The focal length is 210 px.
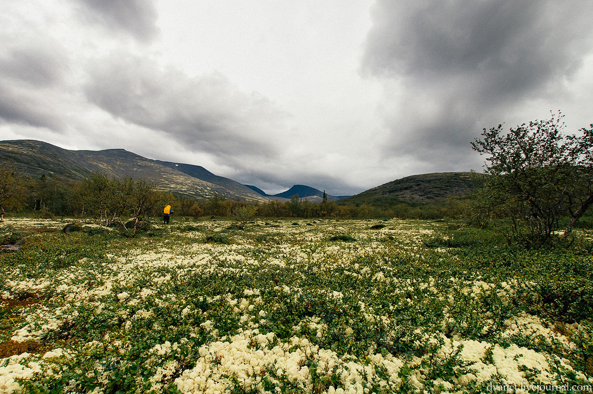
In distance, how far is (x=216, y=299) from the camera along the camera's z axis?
28.9 feet

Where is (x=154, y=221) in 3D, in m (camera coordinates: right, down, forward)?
(-29.33, 4.96, 43.47)

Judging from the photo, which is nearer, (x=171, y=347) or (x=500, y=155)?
(x=171, y=347)

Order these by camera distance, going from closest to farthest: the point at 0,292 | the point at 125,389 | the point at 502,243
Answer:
the point at 125,389, the point at 0,292, the point at 502,243

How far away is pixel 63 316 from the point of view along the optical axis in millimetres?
7336

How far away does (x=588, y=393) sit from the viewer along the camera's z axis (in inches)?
158

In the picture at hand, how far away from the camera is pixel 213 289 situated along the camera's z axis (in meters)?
9.95

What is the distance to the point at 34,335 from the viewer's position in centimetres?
636

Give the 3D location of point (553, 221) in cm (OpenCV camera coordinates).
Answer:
(1663, 159, 1364)

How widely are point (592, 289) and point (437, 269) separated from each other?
18.0ft

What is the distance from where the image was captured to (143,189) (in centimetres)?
2617

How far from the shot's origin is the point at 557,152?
43.8ft

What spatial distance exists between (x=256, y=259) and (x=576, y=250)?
19.5 m

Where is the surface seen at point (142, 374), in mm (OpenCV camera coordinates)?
(-3697, 4254, 5066)

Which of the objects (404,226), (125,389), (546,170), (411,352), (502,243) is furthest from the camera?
(404,226)

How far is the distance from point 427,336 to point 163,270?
13523 mm

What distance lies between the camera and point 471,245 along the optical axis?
703 inches

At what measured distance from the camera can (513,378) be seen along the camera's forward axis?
14.4 feet

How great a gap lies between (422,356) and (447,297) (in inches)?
167

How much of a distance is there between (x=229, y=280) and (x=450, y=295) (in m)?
10.3

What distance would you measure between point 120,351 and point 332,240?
20.8 metres
